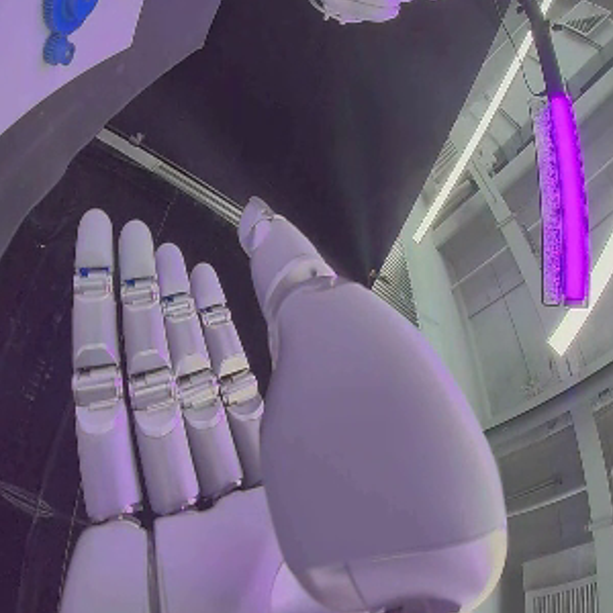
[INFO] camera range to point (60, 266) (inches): 21.8
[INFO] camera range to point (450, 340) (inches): 86.2
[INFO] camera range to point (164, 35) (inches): 12.7
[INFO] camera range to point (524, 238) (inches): 82.6
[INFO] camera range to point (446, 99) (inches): 34.7
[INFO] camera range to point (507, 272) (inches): 89.5
